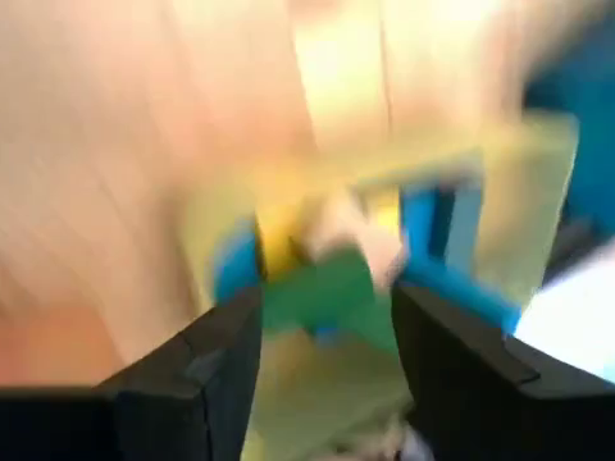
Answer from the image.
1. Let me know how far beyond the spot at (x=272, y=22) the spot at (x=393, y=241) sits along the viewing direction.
5.3 centimetres
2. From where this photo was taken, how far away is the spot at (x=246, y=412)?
8.3 centimetres
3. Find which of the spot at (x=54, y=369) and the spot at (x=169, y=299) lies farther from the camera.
the spot at (x=169, y=299)
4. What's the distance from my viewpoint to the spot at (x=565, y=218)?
32.9 centimetres
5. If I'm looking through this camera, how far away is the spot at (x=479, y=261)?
26.3 centimetres
